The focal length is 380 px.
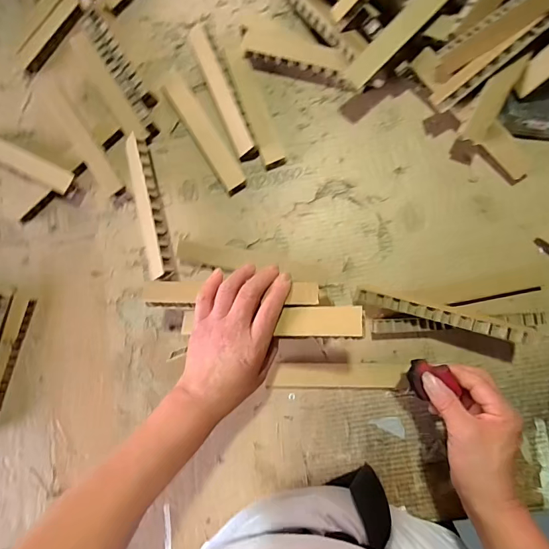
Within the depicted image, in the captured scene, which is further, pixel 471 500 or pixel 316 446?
pixel 316 446

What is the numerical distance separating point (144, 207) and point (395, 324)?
0.35 metres

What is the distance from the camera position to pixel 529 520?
0.33m

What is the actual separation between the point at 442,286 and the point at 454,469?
0.720 feet

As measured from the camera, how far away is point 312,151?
20.80 inches

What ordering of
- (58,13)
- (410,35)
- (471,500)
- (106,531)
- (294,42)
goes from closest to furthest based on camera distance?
1. (106,531)
2. (471,500)
3. (410,35)
4. (294,42)
5. (58,13)

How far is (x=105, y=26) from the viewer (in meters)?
0.56

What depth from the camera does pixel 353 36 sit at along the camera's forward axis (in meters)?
0.50

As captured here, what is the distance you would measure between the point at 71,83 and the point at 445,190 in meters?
0.56

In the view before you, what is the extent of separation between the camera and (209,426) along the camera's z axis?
0.37 meters

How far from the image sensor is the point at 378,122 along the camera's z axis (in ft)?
1.71

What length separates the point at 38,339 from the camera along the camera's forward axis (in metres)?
0.54

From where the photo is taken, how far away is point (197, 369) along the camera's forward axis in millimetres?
373

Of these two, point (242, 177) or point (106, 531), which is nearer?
point (106, 531)

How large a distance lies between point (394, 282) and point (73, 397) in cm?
46.6

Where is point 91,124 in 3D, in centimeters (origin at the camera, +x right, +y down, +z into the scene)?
(-27.2, -22.2, 56.4)

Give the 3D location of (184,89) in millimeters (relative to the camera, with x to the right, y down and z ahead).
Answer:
(-130, -268, 551)

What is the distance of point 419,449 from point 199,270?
36.8 cm

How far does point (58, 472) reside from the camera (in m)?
0.52

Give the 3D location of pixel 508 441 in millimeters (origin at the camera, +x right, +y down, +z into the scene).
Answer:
(216, 154, 350)

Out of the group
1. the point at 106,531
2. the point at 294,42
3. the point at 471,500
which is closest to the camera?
the point at 106,531

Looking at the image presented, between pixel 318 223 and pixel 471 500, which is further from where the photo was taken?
pixel 318 223

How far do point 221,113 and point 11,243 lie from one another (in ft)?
1.19
